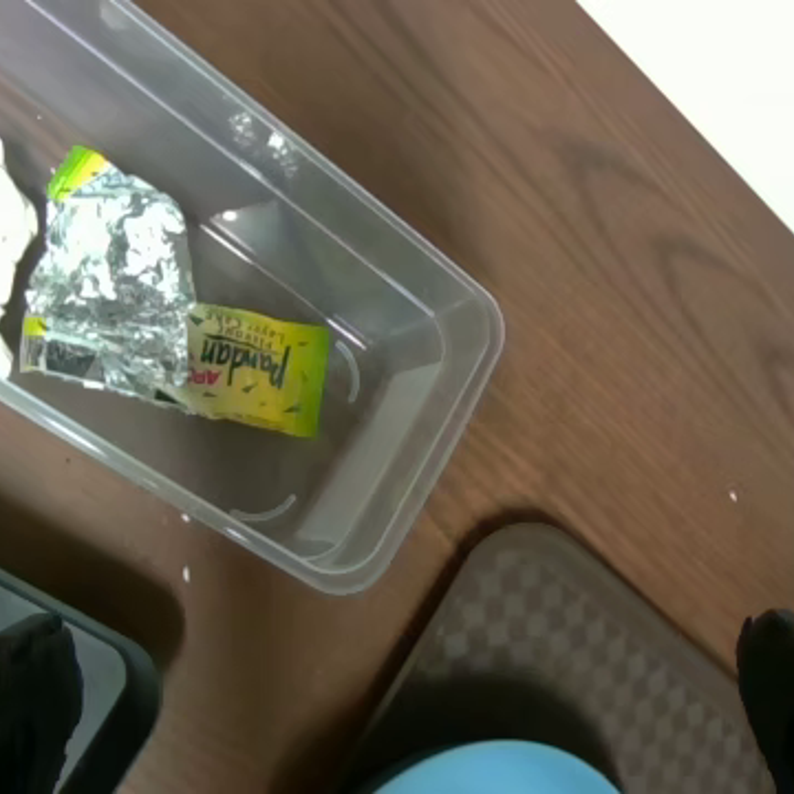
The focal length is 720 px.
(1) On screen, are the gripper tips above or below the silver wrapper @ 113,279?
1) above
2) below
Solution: 2) below
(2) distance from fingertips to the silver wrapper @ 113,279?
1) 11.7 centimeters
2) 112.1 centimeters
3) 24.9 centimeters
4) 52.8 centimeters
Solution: 3) 24.9 centimeters
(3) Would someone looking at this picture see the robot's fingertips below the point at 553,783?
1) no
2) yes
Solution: 1) no
